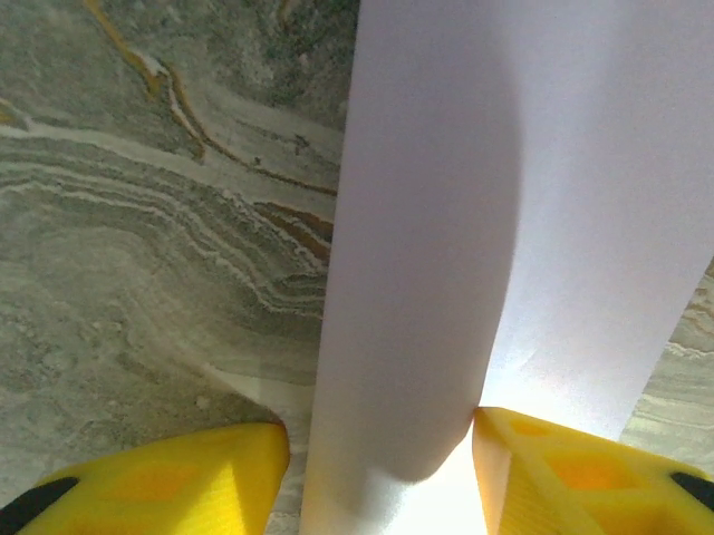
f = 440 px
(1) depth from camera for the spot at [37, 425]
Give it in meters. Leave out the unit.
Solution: 0.074
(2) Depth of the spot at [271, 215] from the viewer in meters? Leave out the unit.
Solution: 0.067
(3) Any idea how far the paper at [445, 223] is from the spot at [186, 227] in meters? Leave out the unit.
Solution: 0.041
